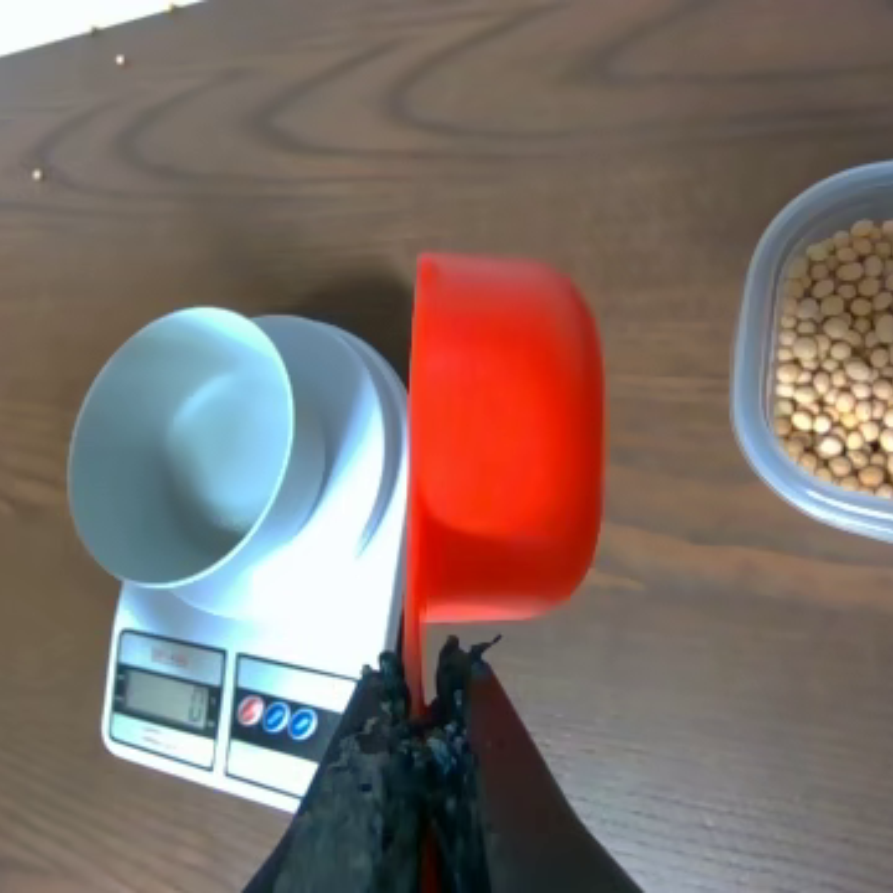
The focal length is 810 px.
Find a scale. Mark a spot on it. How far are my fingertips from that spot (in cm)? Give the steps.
Where the fingertips would meet: at (402, 738), depth ≈ 9.5 cm
Scale: at (239, 661), depth ≈ 36.9 cm
Ahead = object depth − fingertip depth = 36.9 − 9.5 = 27.4 cm
Right of the fingertips ≈ -7.5 cm
Down from the fingertips ≈ 6.5 cm
Distance = √(ahead² + right² + down²) = √(27.4² + (-7.5)² + 6.5²) = 29.1 cm
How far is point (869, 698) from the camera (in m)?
0.277
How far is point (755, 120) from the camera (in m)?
0.345
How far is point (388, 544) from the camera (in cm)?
34.7
